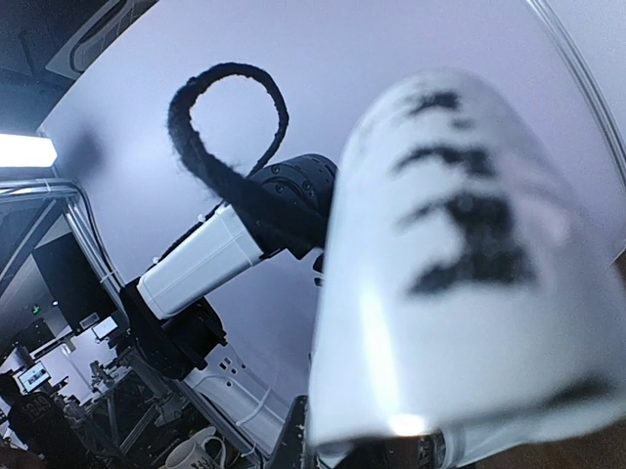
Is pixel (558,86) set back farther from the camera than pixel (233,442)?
No.
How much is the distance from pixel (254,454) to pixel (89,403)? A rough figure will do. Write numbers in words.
One hundred twenty-six inches.
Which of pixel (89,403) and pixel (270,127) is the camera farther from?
Pixel (89,403).
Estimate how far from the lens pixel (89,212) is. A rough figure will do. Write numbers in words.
Twenty-two inches.
